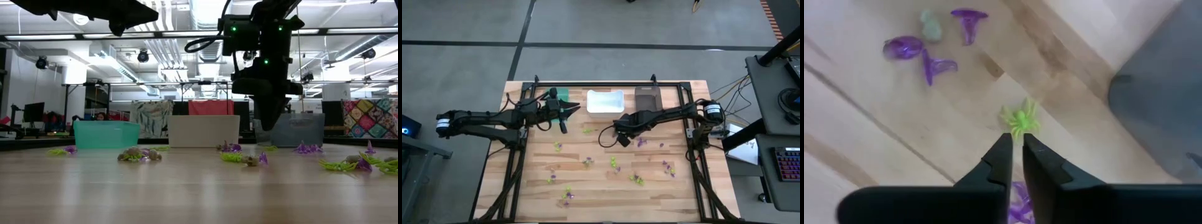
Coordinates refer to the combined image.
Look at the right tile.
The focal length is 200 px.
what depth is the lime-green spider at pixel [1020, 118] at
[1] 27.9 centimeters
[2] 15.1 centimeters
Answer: 2
